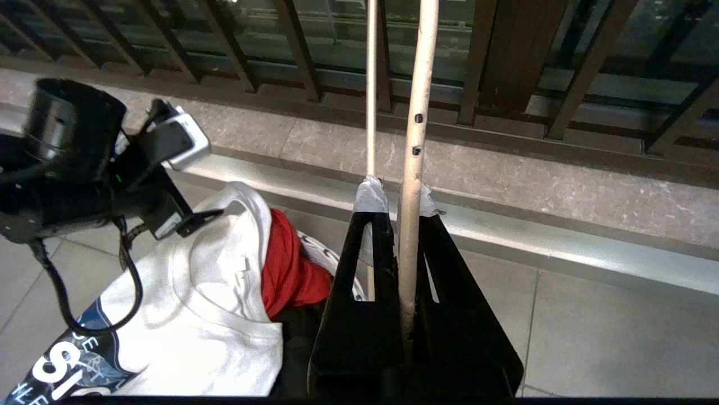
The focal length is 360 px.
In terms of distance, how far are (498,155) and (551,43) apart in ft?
0.61

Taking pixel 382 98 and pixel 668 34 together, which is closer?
pixel 668 34

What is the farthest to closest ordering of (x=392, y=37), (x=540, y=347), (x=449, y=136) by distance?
(x=540, y=347) → (x=449, y=136) → (x=392, y=37)

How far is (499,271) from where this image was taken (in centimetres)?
78.0

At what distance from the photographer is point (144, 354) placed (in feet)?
1.32

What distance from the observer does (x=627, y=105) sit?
49.9cm

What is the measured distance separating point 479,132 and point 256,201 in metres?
0.35

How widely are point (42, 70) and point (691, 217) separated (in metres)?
1.29

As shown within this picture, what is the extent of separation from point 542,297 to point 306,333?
520 millimetres

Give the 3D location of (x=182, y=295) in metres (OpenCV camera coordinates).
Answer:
(-0.202, 0.105, 0.412)

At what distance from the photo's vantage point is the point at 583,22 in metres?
0.42

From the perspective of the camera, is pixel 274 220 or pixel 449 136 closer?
pixel 274 220

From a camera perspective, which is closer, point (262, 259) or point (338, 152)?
point (262, 259)

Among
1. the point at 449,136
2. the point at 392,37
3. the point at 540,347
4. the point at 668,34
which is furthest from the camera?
the point at 540,347

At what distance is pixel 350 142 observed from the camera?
64.8cm

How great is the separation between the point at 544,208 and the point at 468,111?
0.18 meters

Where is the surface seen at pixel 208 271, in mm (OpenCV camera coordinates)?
(-183, 81, 435)

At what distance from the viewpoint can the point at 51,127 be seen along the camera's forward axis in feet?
0.87

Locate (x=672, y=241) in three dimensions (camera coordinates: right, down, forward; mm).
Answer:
(432, 53, 501)

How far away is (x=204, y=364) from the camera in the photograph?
1.282ft

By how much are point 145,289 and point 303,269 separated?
0.638ft

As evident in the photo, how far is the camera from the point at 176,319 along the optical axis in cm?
40.0

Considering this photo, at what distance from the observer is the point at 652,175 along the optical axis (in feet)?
1.72
